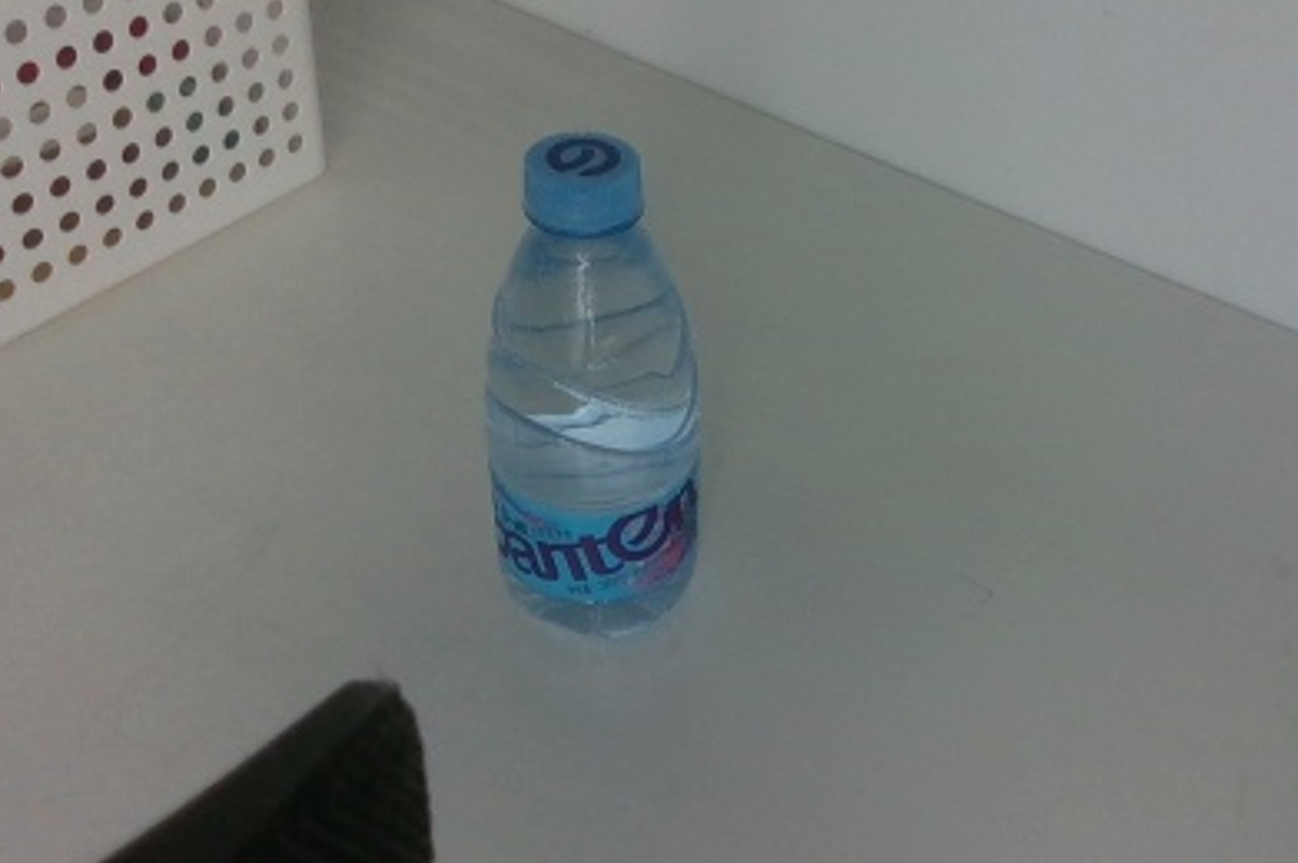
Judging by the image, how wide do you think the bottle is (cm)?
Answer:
5.8
